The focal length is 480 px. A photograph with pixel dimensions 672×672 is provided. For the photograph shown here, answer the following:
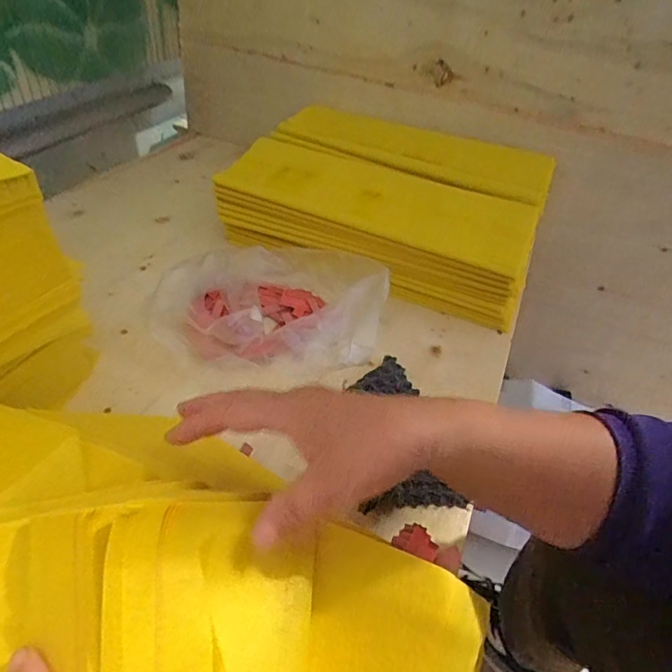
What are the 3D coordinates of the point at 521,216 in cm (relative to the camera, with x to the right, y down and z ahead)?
(21.6, -13.9, 55.9)

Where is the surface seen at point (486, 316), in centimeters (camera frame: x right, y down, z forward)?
(17.1, -2.3, 54.4)

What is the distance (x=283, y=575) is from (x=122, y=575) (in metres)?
0.090

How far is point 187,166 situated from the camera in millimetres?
777

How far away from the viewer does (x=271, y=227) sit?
56.9 cm

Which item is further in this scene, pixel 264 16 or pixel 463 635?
pixel 264 16

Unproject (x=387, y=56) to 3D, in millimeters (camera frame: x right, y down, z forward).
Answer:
(76, -415, 711)

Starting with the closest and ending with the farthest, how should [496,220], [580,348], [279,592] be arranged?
1. [279,592]
2. [496,220]
3. [580,348]

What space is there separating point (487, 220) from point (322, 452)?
1.350 ft

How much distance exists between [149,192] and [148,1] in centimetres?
28.6

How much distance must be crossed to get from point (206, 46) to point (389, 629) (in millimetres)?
865

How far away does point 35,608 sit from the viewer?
0.685ft

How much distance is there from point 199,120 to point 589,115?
0.664 meters

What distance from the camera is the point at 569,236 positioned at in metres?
0.732

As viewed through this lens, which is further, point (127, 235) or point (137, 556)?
point (127, 235)

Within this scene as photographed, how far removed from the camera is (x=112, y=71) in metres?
0.749

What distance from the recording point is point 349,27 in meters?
0.708

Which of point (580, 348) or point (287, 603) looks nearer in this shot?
point (287, 603)

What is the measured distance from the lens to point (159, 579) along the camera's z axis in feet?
0.694

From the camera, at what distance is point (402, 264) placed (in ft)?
1.768

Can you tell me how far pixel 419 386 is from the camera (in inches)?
18.58

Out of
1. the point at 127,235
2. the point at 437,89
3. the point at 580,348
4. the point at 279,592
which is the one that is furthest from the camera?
the point at 580,348

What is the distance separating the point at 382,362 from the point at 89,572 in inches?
12.81
